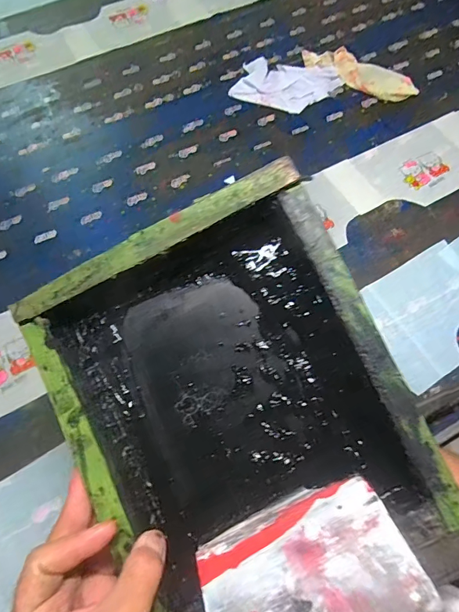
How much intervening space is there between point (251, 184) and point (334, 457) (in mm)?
200

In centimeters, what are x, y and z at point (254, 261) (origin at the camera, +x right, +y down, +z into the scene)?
(1.9, -3.4, 30.9)

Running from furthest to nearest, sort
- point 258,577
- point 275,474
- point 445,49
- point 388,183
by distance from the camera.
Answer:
point 445,49, point 388,183, point 275,474, point 258,577

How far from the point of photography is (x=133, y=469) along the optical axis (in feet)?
1.021

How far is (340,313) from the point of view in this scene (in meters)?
0.268

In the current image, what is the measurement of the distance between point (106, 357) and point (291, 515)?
0.588 feet

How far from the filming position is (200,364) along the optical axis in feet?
1.035

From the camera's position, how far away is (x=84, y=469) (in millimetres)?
286

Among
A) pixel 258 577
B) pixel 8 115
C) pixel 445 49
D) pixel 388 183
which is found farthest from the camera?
pixel 445 49

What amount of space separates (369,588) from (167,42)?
926mm

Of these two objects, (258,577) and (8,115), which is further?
(8,115)

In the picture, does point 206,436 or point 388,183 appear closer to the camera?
point 206,436

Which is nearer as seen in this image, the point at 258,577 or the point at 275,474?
the point at 258,577

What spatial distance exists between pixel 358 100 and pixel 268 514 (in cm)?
72.3

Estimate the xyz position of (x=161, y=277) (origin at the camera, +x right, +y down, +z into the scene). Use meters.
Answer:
(-0.053, -0.022, 0.319)

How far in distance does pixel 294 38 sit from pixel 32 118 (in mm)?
530

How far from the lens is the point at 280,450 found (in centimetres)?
30.3

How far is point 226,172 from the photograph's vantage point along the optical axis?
67.1 cm

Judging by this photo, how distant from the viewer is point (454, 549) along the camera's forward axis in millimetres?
247

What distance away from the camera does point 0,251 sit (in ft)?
1.971

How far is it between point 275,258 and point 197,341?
87 mm

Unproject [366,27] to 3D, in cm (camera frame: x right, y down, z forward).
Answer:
(28.3, -57.7, 84.2)

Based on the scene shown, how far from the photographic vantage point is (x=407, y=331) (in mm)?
545
